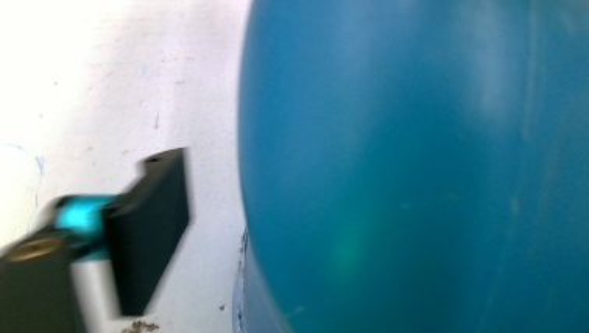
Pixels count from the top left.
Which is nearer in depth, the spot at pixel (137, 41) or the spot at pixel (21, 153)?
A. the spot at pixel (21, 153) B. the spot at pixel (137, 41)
A
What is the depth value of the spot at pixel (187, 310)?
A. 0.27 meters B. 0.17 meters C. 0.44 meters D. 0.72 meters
B
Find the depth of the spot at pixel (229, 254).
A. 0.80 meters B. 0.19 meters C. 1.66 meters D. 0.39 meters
B
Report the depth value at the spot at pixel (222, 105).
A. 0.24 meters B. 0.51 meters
A
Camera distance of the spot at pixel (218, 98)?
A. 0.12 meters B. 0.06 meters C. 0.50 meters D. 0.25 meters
D
